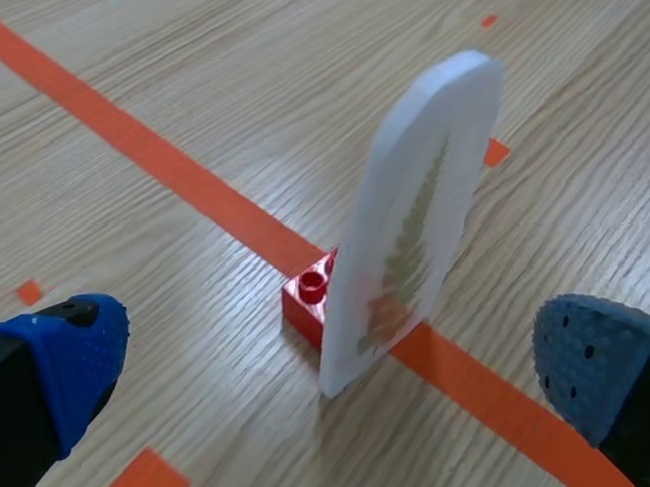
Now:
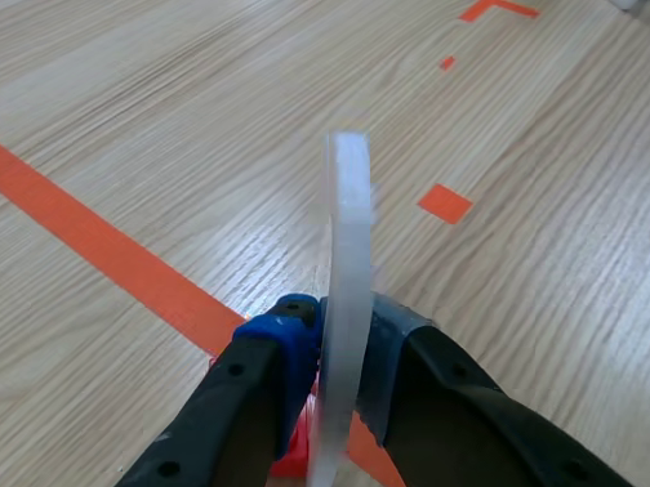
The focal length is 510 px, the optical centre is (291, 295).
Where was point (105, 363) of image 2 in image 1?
[177, 267]
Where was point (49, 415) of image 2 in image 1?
[130, 307]
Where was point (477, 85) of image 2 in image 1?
[518, 43]
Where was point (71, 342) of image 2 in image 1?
[146, 247]
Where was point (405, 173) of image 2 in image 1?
hidden
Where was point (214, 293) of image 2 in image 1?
[274, 213]
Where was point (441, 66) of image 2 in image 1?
[483, 23]
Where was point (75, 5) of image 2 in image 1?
out of view
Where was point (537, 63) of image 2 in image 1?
[576, 25]
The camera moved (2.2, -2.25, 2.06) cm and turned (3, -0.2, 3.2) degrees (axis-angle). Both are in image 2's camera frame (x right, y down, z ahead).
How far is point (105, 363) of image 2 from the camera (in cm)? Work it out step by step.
Same point in image 1: (177, 267)
Lens distortion: small
Without the rotation = (177, 267) rotated by (-3, 0.2, -3.2) degrees = (178, 300)
Disparity in x = 178 - 105 = 73 px
Pixels from centre = 178 - 291 = -113 px
Depth = (focal length * move right - pixels from centre * move ahead) / disparity = (510 * 2.2 - (-113) * 2.06) / 73 = (1122 - (-232.78)) / 73 = 1354.78 / 73 = 18.6 cm
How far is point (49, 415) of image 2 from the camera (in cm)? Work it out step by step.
Same point in image 1: (130, 307)
Lens distortion: small
Without the rotation = (130, 307) rotated by (-3, 0.2, -3.2) degrees = (133, 343)
Disparity in x = 133 - 49 = 84 px
Pixels from centre = 133 - 291 = -158 px
Depth = (focal length * move right - pixels from centre * move ahead) / disparity = (510 * 2.2 - (-158) * 2.06) / 84 = (1122 - (-325.48)) / 84 = 1447.48 / 84 = 17.2 cm
